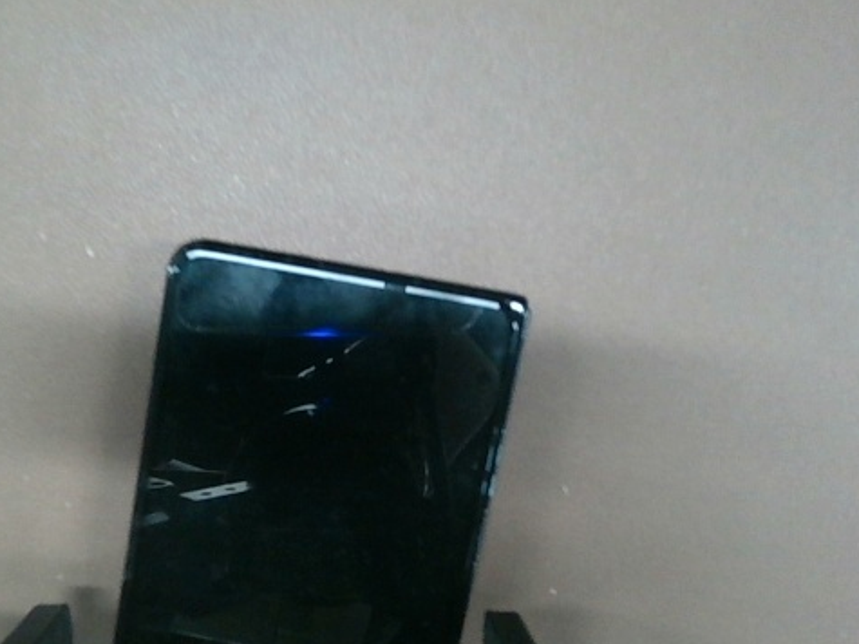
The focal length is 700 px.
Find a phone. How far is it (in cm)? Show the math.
Position in the image: (331, 400)
Endpoints: (133, 519), (473, 569)
Apparent span = sqrt((473 - 133)^2 + (569 - 519)^2) = 344 px
True span ≈ 7.0 cm
Depth = focal length * true span / apparent span = 700 * 7.0 / 344 = 14.2 cm
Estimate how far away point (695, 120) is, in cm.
13.9
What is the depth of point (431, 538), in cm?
14.2
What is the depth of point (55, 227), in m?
0.14
